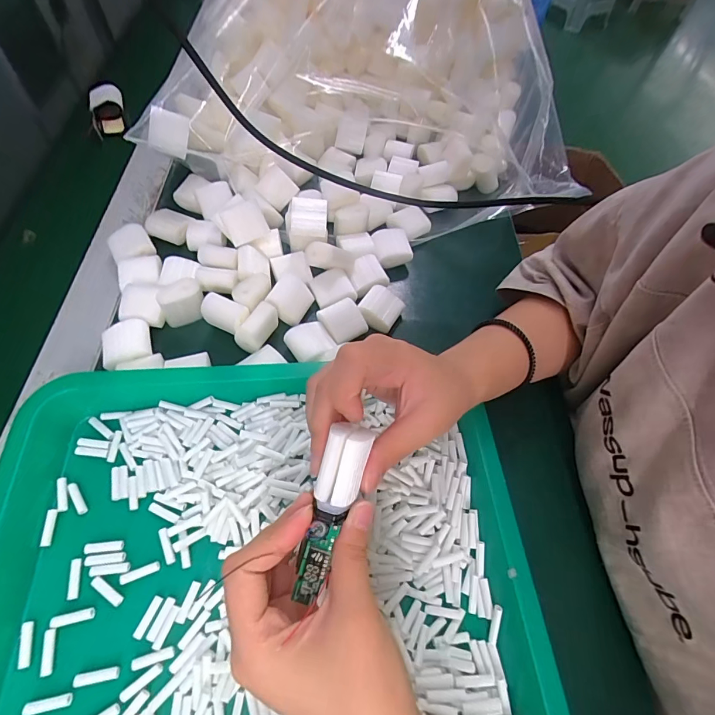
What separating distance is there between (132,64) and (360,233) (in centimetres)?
128.4

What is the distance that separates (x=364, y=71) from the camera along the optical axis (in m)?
0.50

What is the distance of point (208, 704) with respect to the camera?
21.9cm

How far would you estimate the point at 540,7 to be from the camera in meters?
1.11

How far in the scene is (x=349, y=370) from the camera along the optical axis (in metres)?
0.19

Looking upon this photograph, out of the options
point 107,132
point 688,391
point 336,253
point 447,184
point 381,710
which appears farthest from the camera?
point 107,132

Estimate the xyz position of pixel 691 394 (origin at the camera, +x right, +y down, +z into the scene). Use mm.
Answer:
(169, 19, 200)

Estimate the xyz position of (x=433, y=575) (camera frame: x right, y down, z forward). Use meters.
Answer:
(0.050, 0.144, 0.261)

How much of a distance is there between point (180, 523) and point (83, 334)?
19.2cm

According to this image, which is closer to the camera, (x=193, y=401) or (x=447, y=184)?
(x=193, y=401)

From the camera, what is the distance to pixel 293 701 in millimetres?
158

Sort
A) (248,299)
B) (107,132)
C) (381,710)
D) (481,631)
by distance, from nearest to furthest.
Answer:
(381,710), (481,631), (248,299), (107,132)

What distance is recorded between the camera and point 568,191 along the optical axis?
40.4cm

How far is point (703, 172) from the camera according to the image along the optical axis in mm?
201

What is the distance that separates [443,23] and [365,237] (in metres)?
0.40

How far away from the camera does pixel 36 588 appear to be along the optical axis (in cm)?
24.2

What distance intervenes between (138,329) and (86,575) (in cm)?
17.9

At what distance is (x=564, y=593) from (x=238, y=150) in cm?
47.6

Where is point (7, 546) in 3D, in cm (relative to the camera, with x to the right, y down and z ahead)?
(-21.5, 11.6, 24.1)

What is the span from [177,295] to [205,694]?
0.27m

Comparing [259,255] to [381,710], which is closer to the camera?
[381,710]

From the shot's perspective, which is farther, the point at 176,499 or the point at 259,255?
the point at 259,255

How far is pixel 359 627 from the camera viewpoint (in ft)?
0.55
